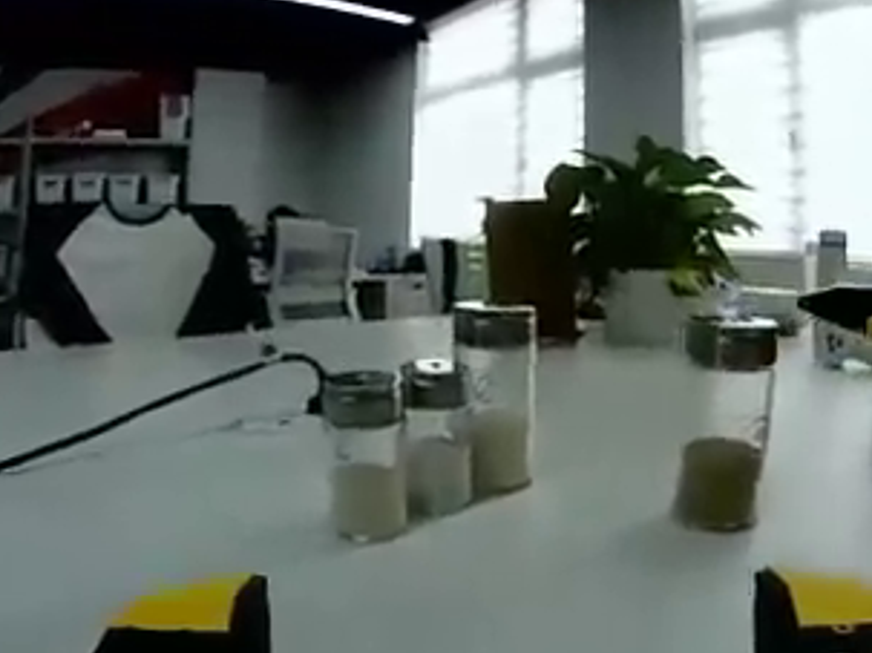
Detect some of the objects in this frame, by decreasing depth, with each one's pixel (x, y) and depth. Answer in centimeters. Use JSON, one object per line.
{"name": "white storage bin", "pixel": [162, 191], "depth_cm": 441.1}
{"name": "green potted plant", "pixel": [648, 231], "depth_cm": 102.5}
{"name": "glass jar", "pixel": [493, 343], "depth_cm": 38.3}
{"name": "glass jar", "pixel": [436, 415], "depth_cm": 35.1}
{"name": "glass jar", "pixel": [729, 361], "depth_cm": 31.8}
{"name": "glass jar", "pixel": [361, 409], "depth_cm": 30.8}

